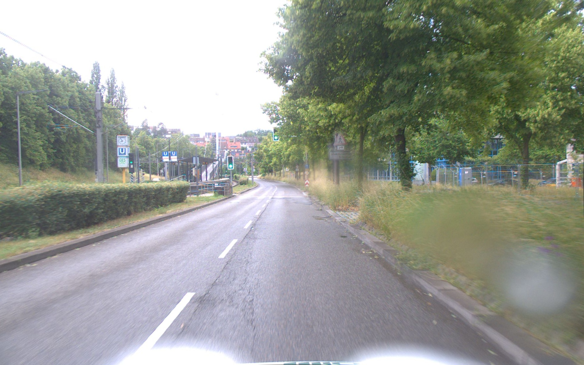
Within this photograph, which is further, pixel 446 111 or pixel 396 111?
pixel 446 111

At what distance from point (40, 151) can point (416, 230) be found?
6332 cm

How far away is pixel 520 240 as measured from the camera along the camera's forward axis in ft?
16.9

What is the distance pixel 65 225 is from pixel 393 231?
8851 millimetres

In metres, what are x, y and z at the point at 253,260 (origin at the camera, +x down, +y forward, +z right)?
(1.50, 9.50, -0.83)

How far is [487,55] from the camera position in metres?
11.6

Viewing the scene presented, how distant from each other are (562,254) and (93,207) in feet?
44.7

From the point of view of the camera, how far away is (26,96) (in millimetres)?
62401

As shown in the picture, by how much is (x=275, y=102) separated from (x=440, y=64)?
2587 cm

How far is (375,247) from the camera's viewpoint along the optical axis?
1118 cm

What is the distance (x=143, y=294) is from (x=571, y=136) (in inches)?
1298

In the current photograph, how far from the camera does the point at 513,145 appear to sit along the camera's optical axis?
3415 centimetres

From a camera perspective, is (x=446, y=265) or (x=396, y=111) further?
(x=396, y=111)

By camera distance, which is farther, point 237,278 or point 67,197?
point 67,197

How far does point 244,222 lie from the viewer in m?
17.9

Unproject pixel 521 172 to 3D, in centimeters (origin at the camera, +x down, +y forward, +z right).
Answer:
(-46, 3217, 1473)

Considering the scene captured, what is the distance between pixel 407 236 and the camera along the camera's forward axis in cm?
1000

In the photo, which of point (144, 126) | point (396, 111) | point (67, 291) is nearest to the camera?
point (67, 291)

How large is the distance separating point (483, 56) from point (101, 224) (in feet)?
41.2

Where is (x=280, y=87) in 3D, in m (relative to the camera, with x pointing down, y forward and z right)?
(-2.56, 14.42, -0.48)

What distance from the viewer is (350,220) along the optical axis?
18.5m

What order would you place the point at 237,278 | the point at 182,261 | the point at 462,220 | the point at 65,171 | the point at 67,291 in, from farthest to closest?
the point at 65,171, the point at 182,261, the point at 237,278, the point at 67,291, the point at 462,220

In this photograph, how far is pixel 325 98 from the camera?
624 inches
